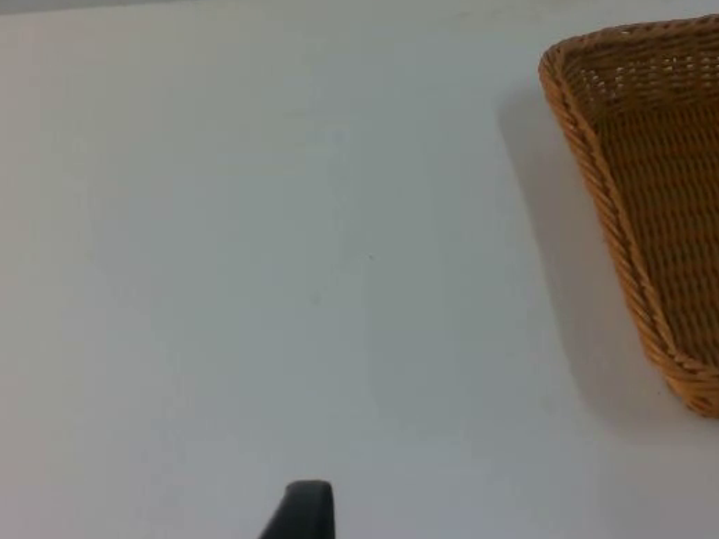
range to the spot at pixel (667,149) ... 59.1cm
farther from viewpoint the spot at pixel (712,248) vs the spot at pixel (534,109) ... The spot at pixel (534,109)
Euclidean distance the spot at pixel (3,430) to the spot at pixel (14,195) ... 20.3cm
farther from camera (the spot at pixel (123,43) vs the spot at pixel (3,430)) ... The spot at pixel (123,43)
